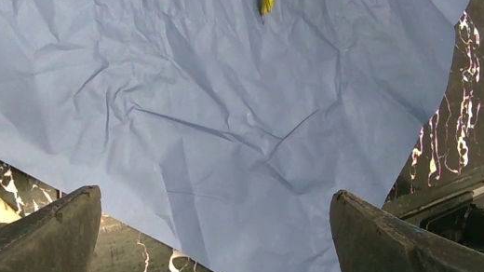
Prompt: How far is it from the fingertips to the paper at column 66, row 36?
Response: approx 207 mm

